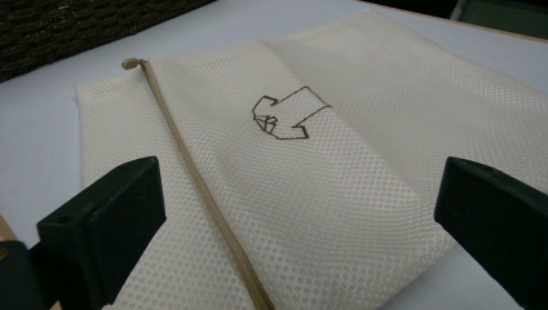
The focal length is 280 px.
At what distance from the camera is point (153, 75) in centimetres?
26.0

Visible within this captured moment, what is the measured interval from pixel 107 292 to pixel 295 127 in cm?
17.3

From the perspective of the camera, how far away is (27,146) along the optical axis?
0.22 meters

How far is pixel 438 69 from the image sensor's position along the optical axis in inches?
11.04

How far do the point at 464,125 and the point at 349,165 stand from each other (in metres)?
0.11

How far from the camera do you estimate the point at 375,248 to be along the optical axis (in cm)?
14.9

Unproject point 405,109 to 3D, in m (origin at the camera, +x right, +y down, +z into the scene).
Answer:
(0.114, -0.040, 0.242)

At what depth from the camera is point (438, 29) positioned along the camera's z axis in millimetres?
370

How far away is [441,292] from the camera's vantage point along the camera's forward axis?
14.6 cm

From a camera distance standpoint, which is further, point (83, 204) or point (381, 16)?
point (381, 16)

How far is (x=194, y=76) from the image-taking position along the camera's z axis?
0.882ft

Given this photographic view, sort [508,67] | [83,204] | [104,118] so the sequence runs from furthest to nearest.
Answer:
[508,67], [104,118], [83,204]

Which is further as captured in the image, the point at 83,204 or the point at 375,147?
the point at 375,147

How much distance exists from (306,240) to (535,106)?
236 mm

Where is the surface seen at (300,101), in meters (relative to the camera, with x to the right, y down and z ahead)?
(0.023, -0.045, 0.237)

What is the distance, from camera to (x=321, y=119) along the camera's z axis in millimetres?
221

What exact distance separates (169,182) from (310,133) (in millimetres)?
106

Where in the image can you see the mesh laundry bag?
(361, 194)
